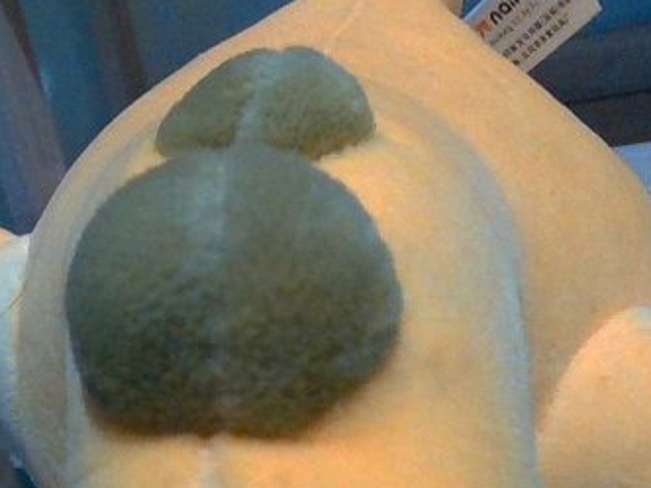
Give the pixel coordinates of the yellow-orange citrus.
no yellow-orange citrus visible
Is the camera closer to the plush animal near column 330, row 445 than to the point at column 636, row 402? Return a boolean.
true
